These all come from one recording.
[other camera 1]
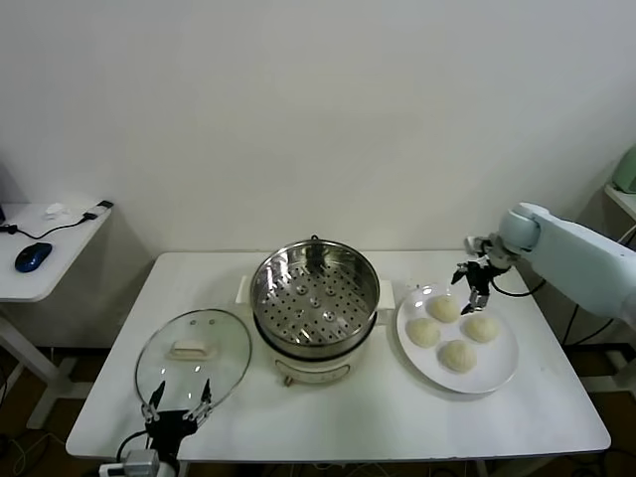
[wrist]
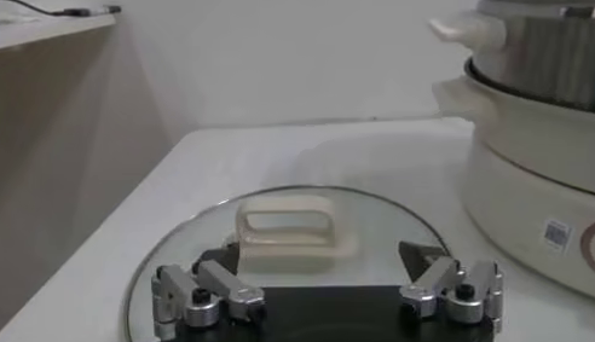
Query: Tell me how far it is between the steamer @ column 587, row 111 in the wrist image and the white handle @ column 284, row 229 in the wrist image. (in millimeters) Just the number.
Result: 236
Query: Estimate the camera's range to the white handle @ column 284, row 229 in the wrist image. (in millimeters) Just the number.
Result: 350
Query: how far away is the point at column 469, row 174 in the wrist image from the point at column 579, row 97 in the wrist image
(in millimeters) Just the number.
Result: 151
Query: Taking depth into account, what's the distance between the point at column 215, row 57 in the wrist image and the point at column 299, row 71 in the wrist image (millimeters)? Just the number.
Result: 141
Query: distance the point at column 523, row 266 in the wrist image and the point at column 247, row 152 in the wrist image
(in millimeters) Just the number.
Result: 396
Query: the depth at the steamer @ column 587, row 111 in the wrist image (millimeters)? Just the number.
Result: 241
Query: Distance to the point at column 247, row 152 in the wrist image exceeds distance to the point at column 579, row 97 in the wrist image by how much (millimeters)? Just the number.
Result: 361
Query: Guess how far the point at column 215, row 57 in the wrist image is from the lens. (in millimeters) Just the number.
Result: 657
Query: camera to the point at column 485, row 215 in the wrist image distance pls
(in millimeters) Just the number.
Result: 360
